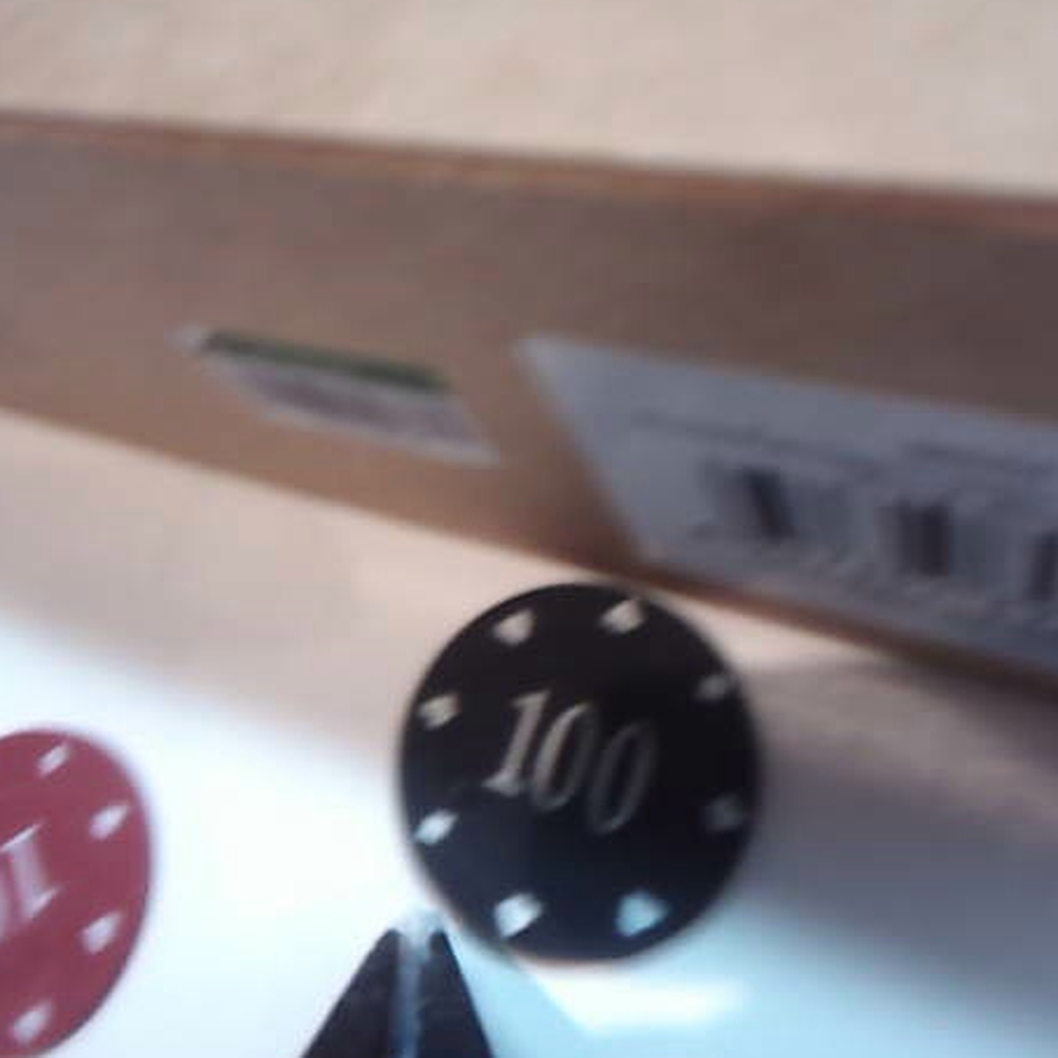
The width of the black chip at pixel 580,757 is 3.8cm.
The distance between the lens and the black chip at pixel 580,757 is 10.8cm.
